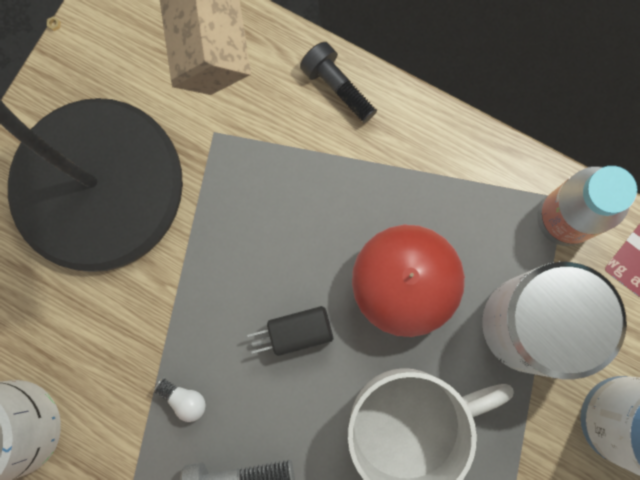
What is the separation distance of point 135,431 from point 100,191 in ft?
0.62

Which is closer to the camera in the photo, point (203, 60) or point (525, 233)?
point (203, 60)

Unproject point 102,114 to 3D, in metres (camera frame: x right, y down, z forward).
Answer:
(-0.175, -0.101, 0.603)

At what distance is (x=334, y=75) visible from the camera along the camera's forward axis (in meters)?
0.59

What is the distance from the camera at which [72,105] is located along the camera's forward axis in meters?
0.61

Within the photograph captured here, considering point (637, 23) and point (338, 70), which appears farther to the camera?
point (637, 23)

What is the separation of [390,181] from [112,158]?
0.728 ft

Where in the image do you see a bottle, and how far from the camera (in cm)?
[586,205], 49.3 cm

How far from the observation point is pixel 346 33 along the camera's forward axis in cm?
143.5

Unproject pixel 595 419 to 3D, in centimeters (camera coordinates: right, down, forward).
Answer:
(19.5, 12.7, 53.1)

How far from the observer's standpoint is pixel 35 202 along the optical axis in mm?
596

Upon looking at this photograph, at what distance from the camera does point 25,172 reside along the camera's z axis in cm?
60.0

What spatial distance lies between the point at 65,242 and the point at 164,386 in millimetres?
138

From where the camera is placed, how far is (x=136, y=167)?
59.5 centimetres

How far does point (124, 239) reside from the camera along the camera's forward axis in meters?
0.59

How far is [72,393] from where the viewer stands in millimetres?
592

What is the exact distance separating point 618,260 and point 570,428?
0.13 m

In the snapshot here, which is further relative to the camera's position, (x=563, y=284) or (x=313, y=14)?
(x=313, y=14)

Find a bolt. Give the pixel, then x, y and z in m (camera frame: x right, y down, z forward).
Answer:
[335,79], at (0.012, -0.126, 0.591)
